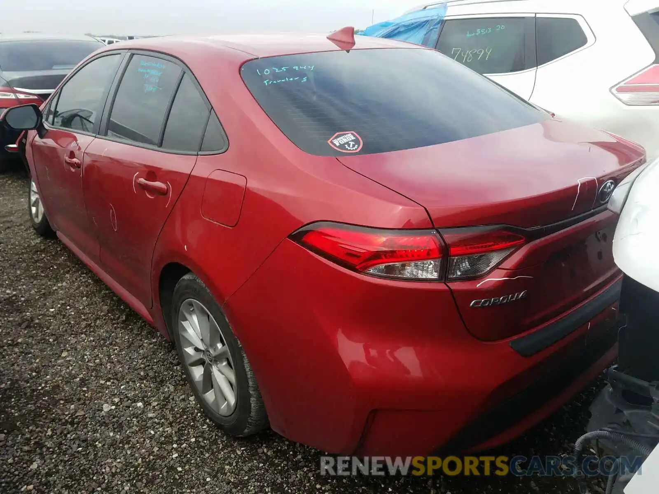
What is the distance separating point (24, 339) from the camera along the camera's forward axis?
9.55 feet

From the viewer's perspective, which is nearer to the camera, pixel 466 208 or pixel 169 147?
pixel 466 208

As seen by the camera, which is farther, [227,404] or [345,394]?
[227,404]

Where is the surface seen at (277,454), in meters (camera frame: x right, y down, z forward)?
(-0.21, 0.84, 2.09)

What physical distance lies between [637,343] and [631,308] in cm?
10

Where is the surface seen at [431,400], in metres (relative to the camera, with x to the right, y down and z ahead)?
(0.28, 0.42, 1.42)

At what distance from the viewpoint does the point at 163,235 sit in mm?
2092

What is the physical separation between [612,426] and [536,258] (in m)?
0.68

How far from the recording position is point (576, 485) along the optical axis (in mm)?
1910

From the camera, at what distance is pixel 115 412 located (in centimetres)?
234

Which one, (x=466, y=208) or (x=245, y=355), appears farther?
(x=245, y=355)

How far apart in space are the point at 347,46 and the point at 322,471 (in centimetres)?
180

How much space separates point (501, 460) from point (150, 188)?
1802 mm

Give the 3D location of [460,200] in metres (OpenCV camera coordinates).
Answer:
(0.35, -0.13, 1.38)

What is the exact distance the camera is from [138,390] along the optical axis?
8.16 ft

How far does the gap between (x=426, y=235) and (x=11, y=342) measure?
2.61 meters

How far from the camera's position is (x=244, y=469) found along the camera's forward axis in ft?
6.61

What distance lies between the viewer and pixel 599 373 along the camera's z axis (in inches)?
73.7

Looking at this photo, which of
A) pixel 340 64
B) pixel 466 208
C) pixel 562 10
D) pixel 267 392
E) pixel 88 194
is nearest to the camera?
pixel 466 208

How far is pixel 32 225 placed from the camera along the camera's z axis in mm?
4570

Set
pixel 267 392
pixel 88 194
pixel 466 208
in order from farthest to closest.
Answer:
1. pixel 88 194
2. pixel 267 392
3. pixel 466 208

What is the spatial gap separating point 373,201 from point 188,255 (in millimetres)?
857

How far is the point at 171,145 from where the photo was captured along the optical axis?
2.12m
